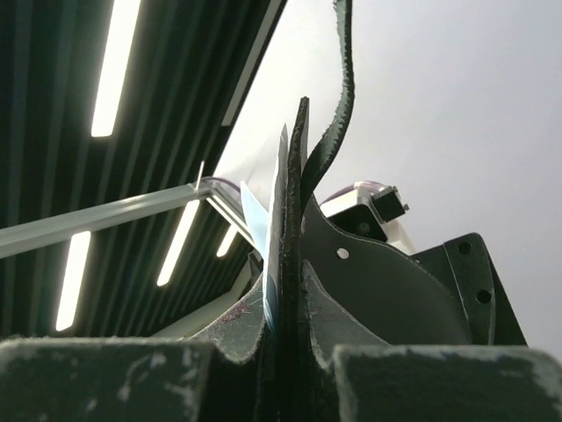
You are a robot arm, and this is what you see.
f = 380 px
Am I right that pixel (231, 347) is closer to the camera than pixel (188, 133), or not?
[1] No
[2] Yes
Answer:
[2] Yes
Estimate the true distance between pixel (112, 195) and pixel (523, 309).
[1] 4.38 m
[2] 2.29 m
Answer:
[2] 2.29 m
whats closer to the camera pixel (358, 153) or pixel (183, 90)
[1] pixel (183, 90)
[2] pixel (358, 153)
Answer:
[2] pixel (358, 153)
